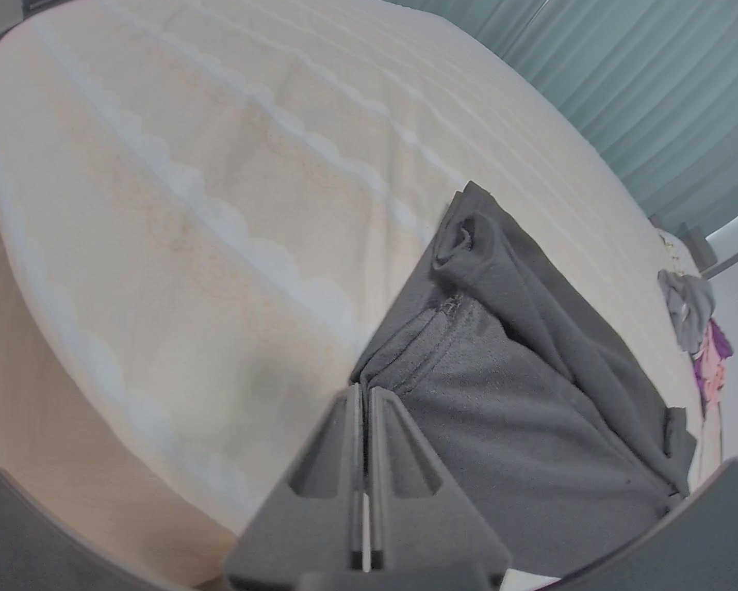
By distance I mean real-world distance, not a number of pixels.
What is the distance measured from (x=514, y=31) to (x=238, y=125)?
1.693m

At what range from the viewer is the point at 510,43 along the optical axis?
36.75 inches

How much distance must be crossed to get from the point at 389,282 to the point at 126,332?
112mm

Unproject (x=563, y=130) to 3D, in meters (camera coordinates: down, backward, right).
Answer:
(-0.446, -0.561, 0.560)

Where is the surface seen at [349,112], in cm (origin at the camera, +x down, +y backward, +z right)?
(-13.4, -16.8, -1.4)

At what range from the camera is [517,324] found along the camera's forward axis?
5.54 inches

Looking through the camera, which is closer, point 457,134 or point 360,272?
point 360,272

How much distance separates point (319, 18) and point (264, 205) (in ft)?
1.113

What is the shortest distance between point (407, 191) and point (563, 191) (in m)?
0.301

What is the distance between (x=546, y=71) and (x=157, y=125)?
5.699ft

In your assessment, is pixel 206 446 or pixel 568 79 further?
pixel 568 79

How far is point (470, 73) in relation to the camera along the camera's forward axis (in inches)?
14.74

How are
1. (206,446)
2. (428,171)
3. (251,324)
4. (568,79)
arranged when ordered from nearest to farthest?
(206,446) < (251,324) < (428,171) < (568,79)

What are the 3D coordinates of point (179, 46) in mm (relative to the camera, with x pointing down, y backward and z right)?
(-183, -121, -147)

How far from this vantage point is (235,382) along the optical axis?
0.086m

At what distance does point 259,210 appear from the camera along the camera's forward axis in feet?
0.368

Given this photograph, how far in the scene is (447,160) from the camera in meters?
0.198

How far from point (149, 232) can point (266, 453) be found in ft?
0.312

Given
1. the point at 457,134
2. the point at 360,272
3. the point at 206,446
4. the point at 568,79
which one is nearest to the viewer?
the point at 206,446

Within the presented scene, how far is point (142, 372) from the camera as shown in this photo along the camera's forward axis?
0.073 m

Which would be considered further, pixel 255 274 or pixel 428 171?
pixel 428 171

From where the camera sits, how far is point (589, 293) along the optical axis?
0.733ft

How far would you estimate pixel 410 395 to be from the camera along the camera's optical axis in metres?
0.108
